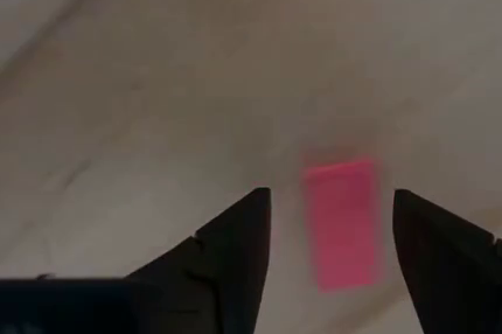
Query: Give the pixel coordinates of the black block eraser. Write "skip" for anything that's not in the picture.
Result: skip
